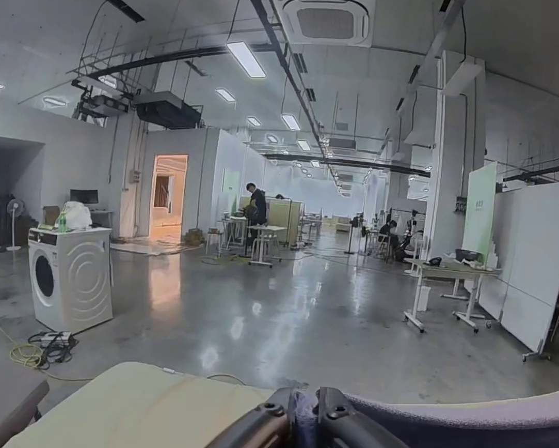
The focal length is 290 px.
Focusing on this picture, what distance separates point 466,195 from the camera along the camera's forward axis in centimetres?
520.8

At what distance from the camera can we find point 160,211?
7.346 meters

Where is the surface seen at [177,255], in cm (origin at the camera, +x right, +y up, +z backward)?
(-213.1, -60.0, -591.1)

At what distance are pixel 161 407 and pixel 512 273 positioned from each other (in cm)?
378.8

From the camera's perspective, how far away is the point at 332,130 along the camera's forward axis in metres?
7.916

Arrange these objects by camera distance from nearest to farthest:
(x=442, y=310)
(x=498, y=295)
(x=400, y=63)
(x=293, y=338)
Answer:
(x=293, y=338)
(x=498, y=295)
(x=442, y=310)
(x=400, y=63)

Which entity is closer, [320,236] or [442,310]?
[442,310]

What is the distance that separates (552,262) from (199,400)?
3.120m

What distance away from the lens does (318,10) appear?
2593 mm

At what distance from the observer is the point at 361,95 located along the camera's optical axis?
723.9cm

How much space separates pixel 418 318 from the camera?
319.4cm

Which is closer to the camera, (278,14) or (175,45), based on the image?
(278,14)

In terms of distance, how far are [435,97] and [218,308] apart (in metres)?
6.520

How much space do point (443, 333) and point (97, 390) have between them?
3.145 m

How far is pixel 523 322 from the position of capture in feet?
7.490

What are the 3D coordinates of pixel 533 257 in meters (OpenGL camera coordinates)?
(2.726, -0.274, -2.341)

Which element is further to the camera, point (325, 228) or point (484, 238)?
point (325, 228)

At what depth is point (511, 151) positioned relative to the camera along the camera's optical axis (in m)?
5.495

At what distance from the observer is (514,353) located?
208.8 centimetres

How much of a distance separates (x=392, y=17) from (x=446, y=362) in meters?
5.610

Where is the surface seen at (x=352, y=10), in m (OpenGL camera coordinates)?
(0.663, 2.250, -2.502)

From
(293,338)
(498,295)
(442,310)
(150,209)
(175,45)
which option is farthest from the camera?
(150,209)

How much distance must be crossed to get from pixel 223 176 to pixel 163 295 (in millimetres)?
4354
